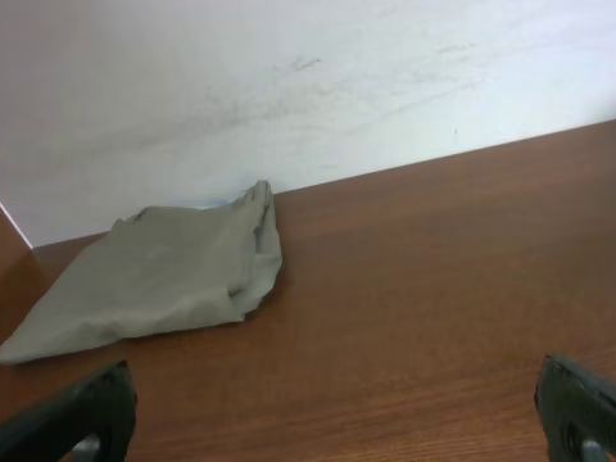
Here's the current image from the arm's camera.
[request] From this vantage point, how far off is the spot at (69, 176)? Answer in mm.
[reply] 666 mm
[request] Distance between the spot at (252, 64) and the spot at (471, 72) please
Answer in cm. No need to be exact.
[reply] 30 cm
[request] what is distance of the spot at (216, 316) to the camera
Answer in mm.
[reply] 402 mm
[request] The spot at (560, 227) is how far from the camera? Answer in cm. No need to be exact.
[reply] 39 cm
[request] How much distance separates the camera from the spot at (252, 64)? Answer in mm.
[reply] 564 mm
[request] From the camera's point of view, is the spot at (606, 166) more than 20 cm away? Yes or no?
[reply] yes
